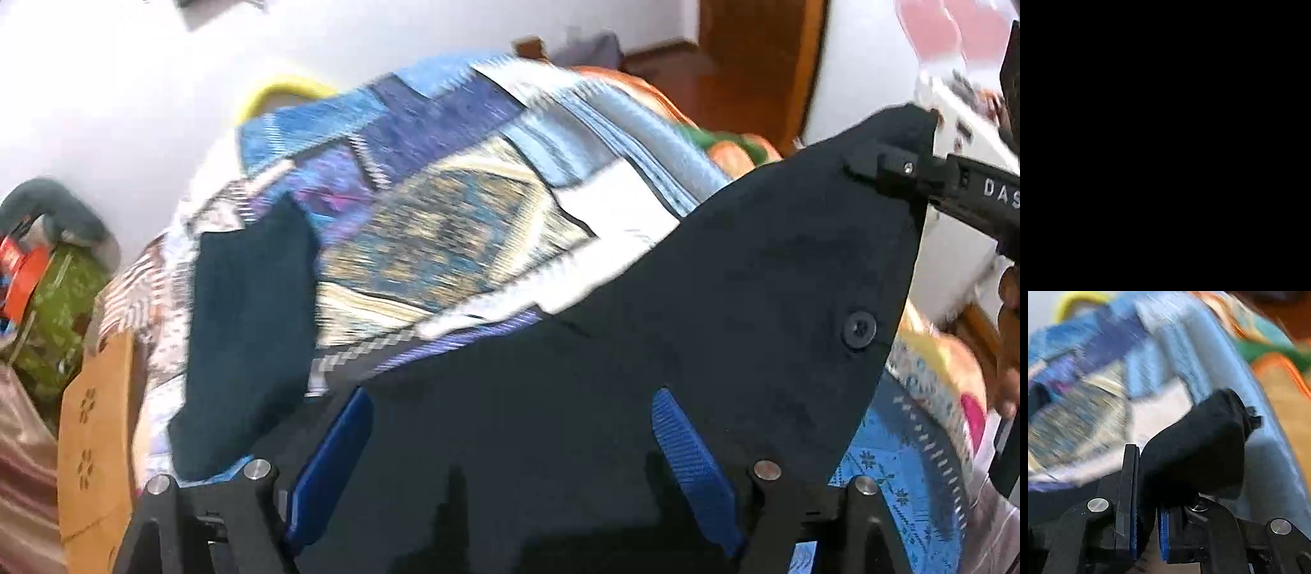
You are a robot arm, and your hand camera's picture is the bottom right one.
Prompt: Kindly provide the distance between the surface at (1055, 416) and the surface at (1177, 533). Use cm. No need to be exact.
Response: 45 centimeters.

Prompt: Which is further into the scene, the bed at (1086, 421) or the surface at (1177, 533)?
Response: The bed at (1086, 421).

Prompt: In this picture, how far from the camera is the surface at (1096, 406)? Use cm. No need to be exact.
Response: 44 centimeters.

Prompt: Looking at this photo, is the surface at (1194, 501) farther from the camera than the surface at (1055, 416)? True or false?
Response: False.

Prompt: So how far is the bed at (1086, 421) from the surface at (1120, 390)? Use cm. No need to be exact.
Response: 8 centimeters.

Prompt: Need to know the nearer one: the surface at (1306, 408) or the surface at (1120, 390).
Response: The surface at (1306, 408).

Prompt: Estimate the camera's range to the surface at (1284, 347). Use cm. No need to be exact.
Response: 35 centimeters.

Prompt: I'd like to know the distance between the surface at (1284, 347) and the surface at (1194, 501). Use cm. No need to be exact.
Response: 34 centimeters.

